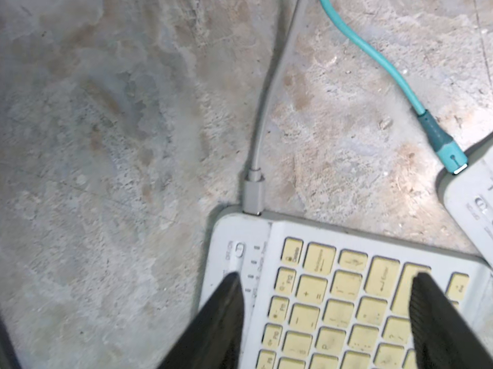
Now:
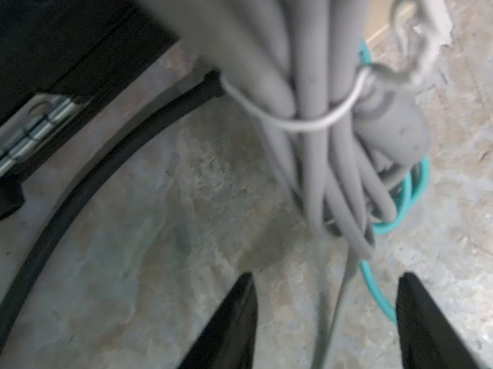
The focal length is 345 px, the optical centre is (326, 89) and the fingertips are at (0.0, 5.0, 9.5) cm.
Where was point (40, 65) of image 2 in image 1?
out of view
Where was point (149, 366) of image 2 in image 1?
[118, 64]
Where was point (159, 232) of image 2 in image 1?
out of view
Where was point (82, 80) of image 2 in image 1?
out of view
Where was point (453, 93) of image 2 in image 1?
out of view
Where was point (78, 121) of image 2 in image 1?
out of view
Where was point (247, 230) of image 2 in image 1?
out of view
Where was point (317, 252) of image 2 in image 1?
out of view
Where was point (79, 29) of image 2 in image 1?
out of view
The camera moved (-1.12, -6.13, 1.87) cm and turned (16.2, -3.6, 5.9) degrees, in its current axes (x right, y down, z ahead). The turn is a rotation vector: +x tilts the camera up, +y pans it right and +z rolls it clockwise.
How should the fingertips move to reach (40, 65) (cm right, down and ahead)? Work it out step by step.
In image 1: out of view, so can't triangulate
Estimated depth: about 9.3 cm
Right of the camera = (x - centre x) * depth / focal length = (40 - 326) * 9.3 / 345 = -7.7 cm
Down from the camera = (y - centre y) * depth / focal length = (65 - 89) * 9.3 / 345 = -0.6 cm
From the fingertips = (right, down, depth) - fingertips = (-7.7, -0.6, 9.3) - (0.0, 5.0, 9.5) = (-7.7, -5.6, -0.2) cm
Between the fingers? no
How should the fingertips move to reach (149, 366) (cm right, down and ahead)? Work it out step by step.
In image 1: (118, 64)
Lens distortion: small, but non-square pixels can throw off triangulation
Estimated depth: about 13.9 cm
Right of the camera: about -7.2 cm
Down from the camera: about 10.5 cm
From the fingertips = (right, down, depth) - fingertips = (-7.2, 10.5, 13.9) - (0.0, 5.0, 9.5) = (-7.2, 5.5, 4.4) cm
Between the fingers? no
